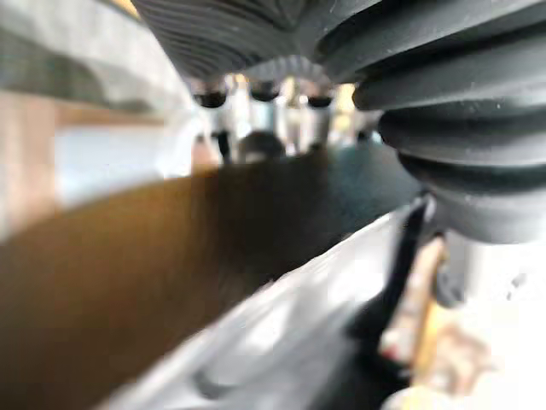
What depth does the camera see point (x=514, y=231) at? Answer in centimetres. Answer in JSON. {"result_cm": 10.6}
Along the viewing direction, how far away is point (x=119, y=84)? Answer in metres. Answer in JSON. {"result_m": 0.759}
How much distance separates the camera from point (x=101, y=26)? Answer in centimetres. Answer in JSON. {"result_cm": 68.5}
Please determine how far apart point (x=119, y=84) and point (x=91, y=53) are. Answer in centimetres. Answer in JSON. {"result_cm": 9.4}
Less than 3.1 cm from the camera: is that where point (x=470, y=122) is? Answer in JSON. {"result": false}
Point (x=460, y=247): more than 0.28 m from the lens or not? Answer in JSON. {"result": false}
